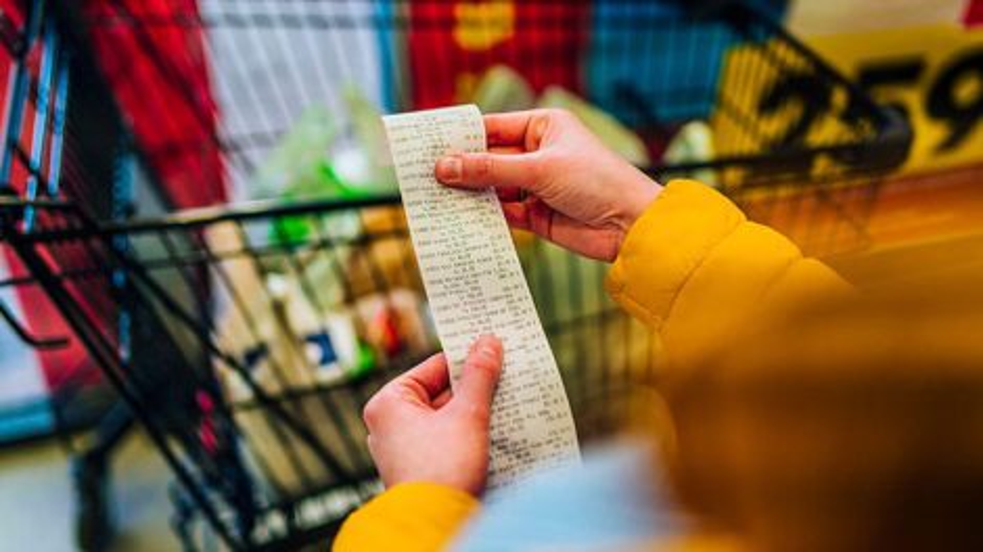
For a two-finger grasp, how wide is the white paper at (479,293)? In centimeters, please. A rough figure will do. Around 7 cm across.
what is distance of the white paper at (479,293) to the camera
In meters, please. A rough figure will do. 0.68 m.
